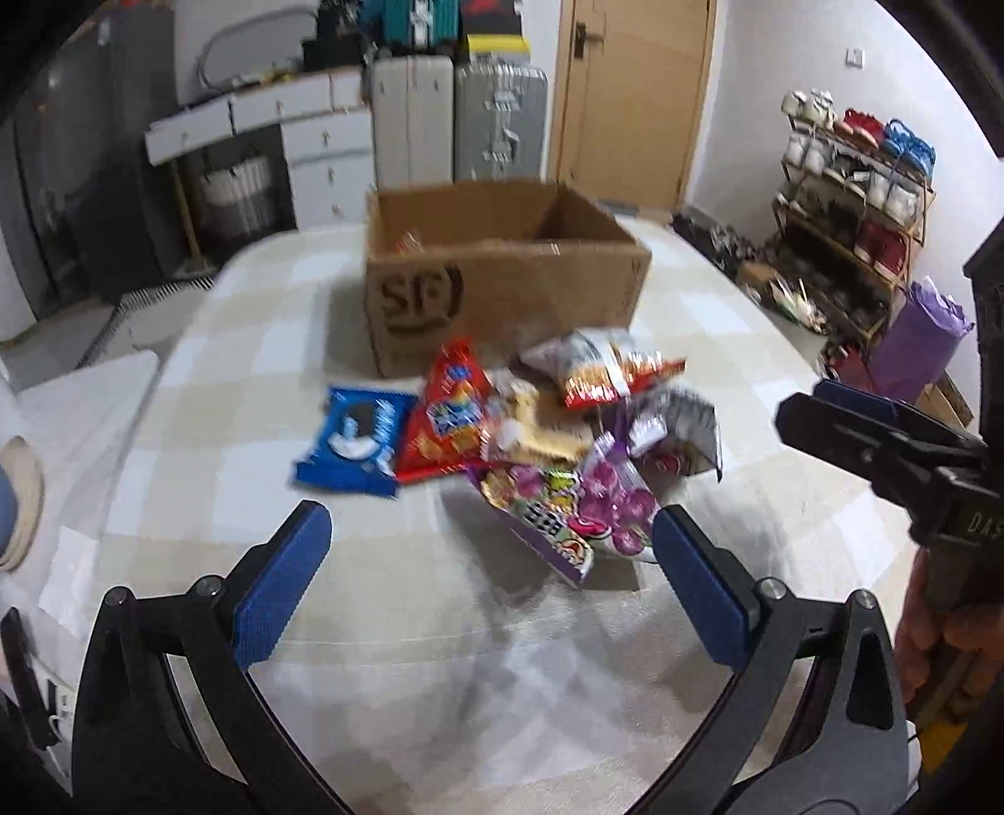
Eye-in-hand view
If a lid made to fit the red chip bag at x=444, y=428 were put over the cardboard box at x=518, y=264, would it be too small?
yes
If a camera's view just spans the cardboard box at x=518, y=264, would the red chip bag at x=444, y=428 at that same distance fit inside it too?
yes
